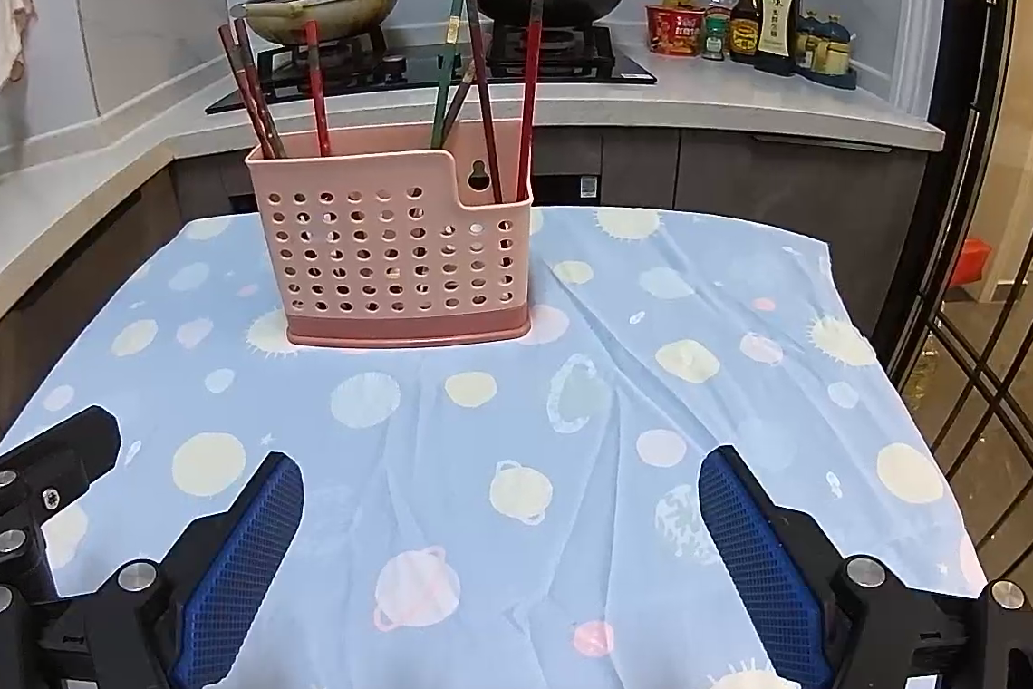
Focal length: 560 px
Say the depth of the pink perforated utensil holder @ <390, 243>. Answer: 0.360 m
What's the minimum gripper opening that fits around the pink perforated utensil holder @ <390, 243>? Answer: 0.179 m
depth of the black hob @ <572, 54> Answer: 0.954 m
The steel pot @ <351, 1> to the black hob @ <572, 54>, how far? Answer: 0.412 m
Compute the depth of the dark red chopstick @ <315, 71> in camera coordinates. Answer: 0.357 m
